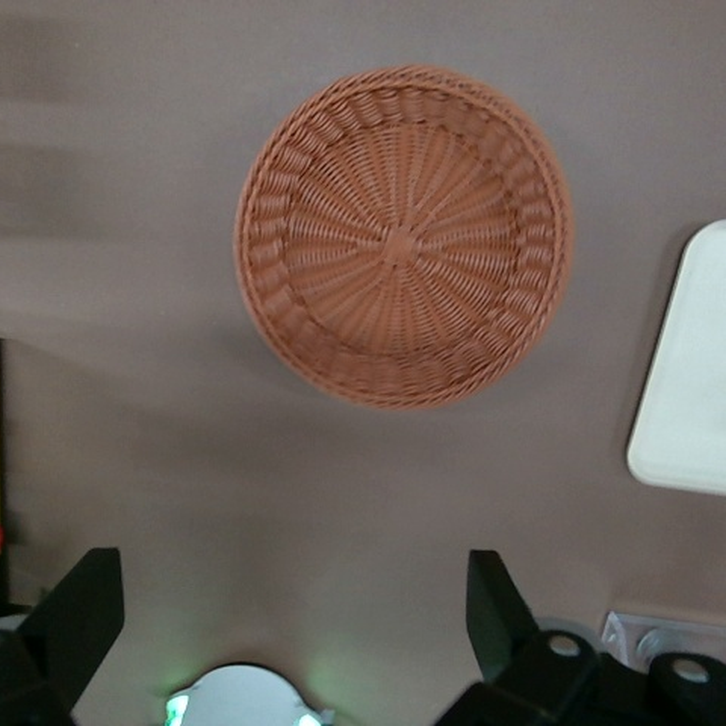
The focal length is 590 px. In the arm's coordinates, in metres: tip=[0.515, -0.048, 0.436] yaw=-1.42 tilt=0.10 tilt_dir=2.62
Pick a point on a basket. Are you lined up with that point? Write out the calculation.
Basket: pixel (404, 236)
Going straight down, the gripper lands at: (354, 320)
Offset right in the image ≈ 0.048 m
Offset up in the image ≈ 0.080 m
Image right, in the arm's axes = (cos(yaw), sin(yaw)) = (cos(-1.42), sin(-1.42)) = (0.150, -0.989)
Image up, in the arm's axes = (-sin(yaw), cos(yaw)) = (0.989, 0.150)
Move = offset right × image right + offset up × image up = 0.048 × (0.150, -0.989) + 0.080 × (0.989, 0.150) = (0.086, -0.035) m
New position = tip + move = (0.515, -0.048) + (0.086, -0.035) = (0.601, -0.083) m
Length of the move = √(0.086² + (-0.035)²) = 0.093 m
Lined up (within 0.02 m)? 0.093 ≥ 0.02, so no
